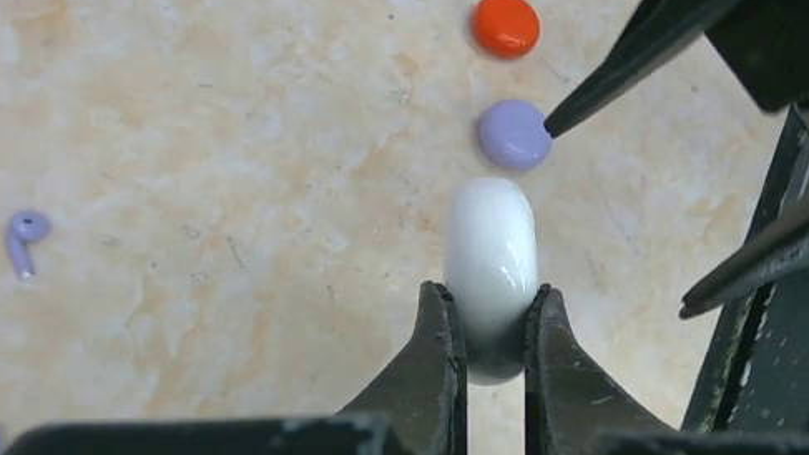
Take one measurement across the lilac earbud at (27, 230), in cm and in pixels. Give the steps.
Actual span ≈ 2.9 cm
Opposite edges: (13, 268), (35, 211)
Span in pixels = √((35 − 13)² + (268 − 211)²) = 61 px
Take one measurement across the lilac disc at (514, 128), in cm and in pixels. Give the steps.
Actual span ≈ 4.6 cm
Opposite edges: (514, 100), (514, 168)
Span in pixels = 168 − 100 = 68 px
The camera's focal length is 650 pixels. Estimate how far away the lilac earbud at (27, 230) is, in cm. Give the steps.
Depth = focal length × actual span ÷ span in pixels = 650 × 2.9 ÷ 61 = 30.9 cm
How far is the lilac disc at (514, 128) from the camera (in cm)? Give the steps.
Depth = focal length × actual span ÷ span in pixels = 650 × 4.6 ÷ 68 = 44.0 cm
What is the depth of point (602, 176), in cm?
46.2
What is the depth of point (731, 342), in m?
0.45
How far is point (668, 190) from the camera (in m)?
0.48
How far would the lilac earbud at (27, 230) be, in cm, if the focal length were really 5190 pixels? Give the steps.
Depth = focal length × actual span ÷ span in pixels = 5190 × 2.9 ÷ 61 = 246.7 cm
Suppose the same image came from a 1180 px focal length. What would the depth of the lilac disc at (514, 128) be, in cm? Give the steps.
Depth = focal length × actual span ÷ span in pixels = 1180 × 4.6 ÷ 68 = 79.8 cm
